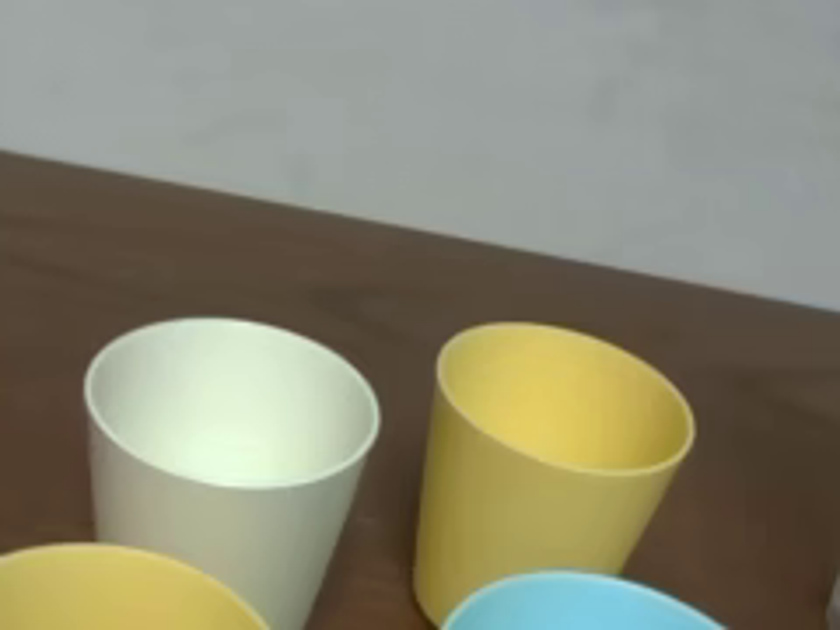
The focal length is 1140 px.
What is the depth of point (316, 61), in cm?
55.6
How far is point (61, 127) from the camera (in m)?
0.591
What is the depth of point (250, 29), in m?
0.551
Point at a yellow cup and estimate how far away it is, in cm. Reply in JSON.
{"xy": [558, 421], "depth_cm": 35.8}
